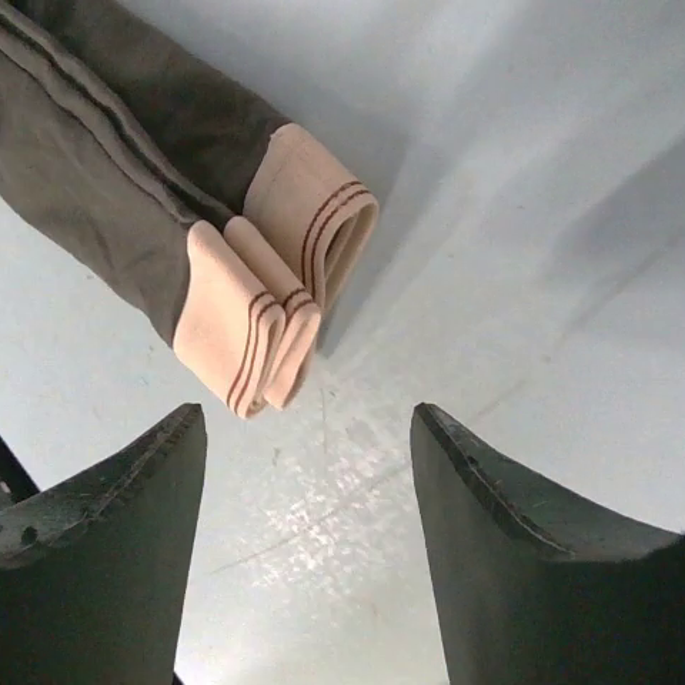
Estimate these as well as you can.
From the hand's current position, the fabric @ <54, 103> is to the left.
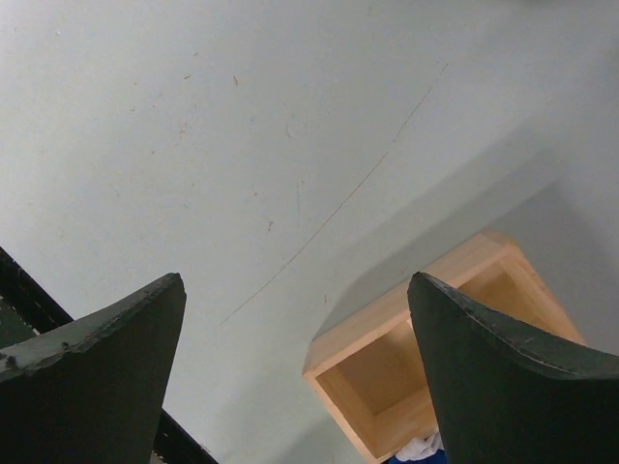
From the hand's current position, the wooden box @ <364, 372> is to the right.
